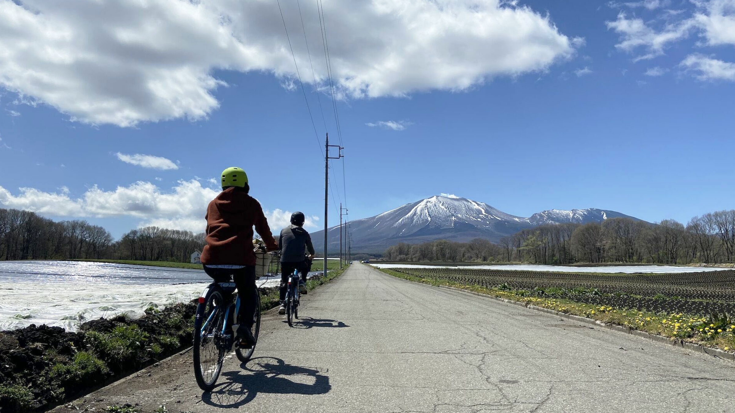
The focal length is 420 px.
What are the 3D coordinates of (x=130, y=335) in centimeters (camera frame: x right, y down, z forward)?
(-299, 163, 535)

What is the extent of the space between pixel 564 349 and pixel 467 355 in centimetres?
155

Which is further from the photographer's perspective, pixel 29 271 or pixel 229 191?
pixel 29 271

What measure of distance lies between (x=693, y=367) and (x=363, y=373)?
404 cm

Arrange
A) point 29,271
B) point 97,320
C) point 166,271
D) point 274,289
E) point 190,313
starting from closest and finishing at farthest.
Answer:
point 97,320 → point 190,313 → point 274,289 → point 29,271 → point 166,271

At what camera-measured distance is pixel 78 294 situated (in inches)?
454

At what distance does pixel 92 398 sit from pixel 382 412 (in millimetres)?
2544

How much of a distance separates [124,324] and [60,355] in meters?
1.72

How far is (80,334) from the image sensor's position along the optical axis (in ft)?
16.7

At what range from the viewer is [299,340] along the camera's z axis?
6408 mm

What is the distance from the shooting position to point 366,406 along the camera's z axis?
3499 millimetres

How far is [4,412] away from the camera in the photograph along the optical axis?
319 centimetres

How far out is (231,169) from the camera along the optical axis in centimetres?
470

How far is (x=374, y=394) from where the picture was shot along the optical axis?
3.82m

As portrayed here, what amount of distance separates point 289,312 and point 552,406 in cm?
536

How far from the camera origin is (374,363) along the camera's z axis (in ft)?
16.4

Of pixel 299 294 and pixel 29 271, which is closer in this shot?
pixel 299 294

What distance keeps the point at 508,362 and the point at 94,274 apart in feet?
132

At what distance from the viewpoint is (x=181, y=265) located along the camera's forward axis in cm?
7774

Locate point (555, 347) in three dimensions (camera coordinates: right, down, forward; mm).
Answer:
(2666, 2009, 6030)

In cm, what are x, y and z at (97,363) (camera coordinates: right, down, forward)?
(-279, 162, 439)

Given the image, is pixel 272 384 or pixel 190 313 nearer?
pixel 272 384

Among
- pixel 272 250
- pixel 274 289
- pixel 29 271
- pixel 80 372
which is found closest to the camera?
pixel 80 372
